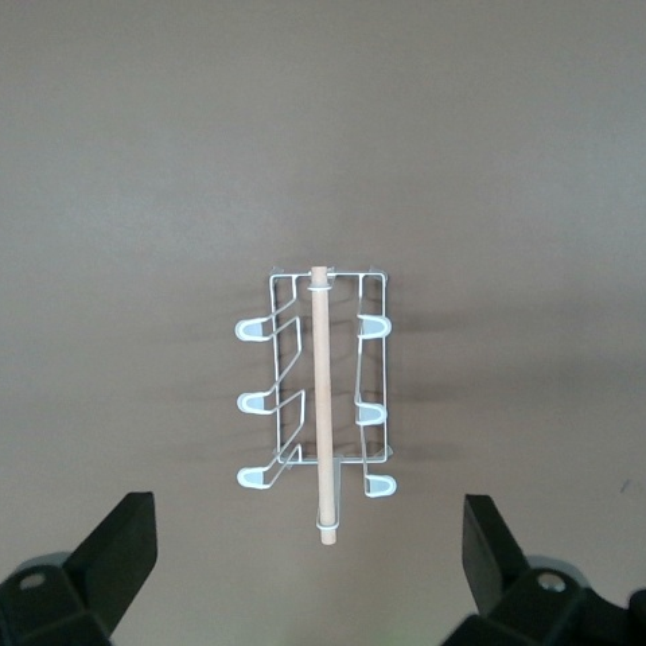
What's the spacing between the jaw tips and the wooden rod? About 29.0 cm straight-line.
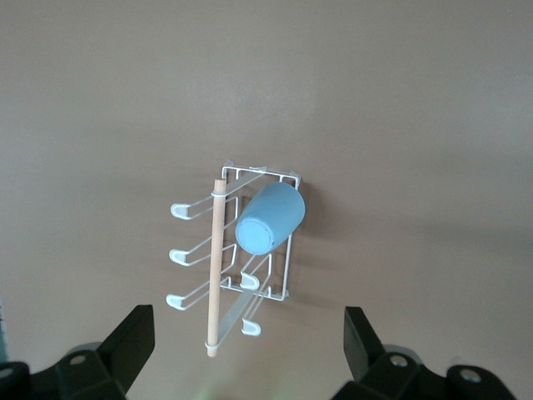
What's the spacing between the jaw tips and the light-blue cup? About 25.2 cm straight-line.
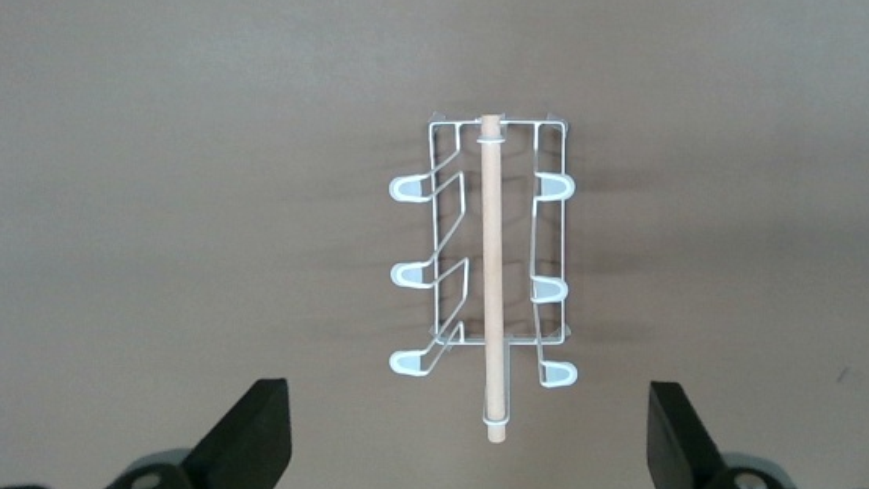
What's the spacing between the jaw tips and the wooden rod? About 28.2 cm straight-line.
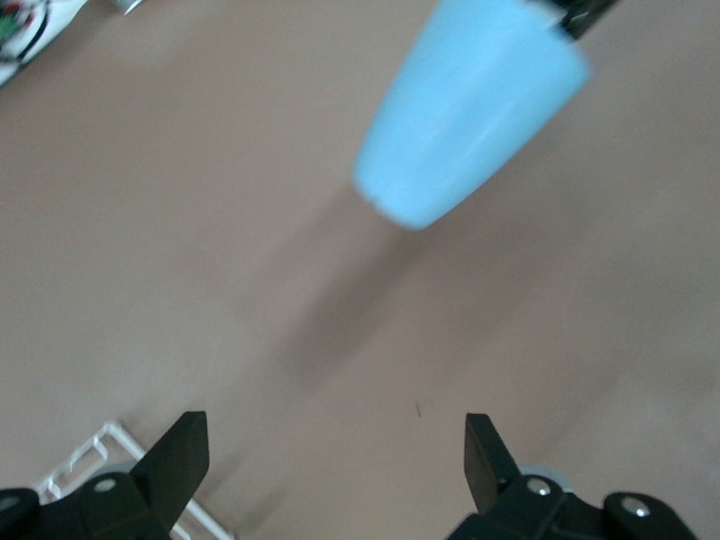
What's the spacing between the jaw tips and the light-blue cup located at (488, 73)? About 22.5 cm straight-line.
